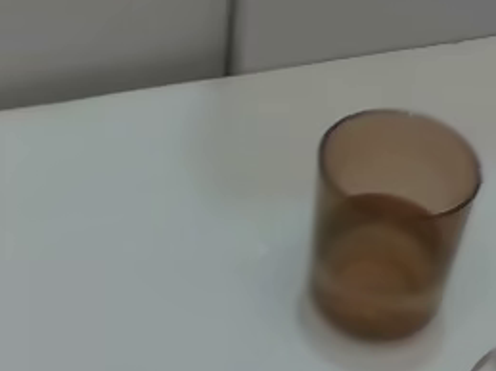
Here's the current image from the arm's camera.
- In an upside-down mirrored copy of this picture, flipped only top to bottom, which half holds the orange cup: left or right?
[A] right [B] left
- [A] right
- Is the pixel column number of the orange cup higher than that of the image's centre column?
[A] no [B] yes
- [B] yes
